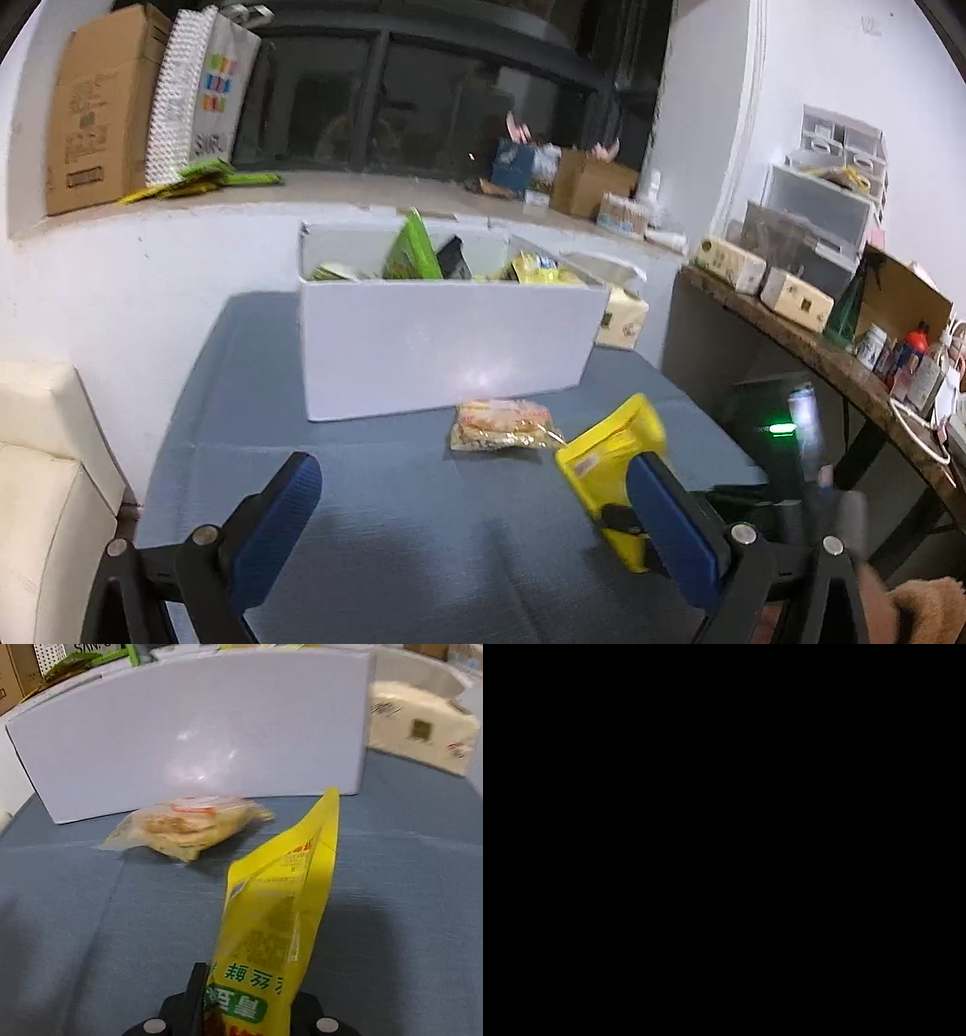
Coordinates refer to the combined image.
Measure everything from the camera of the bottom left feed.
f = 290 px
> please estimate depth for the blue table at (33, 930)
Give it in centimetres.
15.6 centimetres
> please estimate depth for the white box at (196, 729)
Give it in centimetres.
19.4 centimetres
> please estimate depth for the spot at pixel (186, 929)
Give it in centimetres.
14.9 centimetres
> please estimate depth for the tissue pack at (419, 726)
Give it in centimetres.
24.9 centimetres
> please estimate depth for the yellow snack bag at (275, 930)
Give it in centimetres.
9.7 centimetres
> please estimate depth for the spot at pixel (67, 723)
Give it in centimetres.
17.9 centimetres
